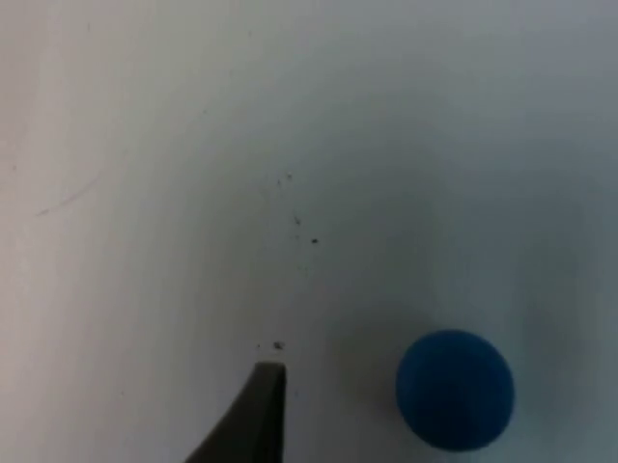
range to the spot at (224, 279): 252 mm.
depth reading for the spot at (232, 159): 258 mm.
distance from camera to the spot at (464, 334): 227 mm.
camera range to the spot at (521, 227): 238 mm.
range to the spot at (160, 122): 264 mm.
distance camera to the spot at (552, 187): 239 mm.
